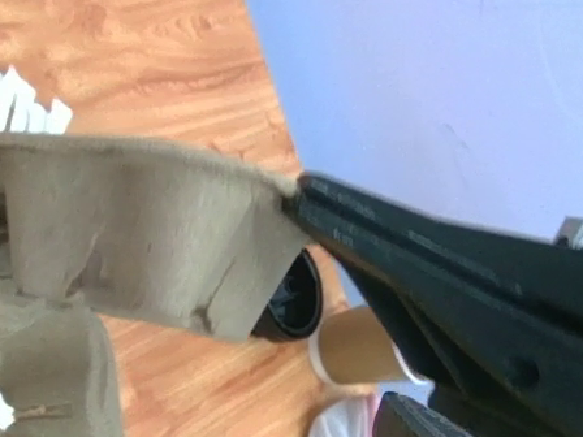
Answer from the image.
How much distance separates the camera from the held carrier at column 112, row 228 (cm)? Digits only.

24.4

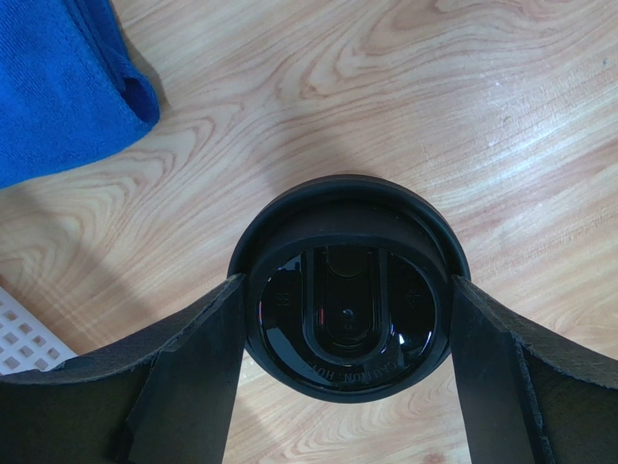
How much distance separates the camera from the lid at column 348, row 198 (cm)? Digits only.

13.7

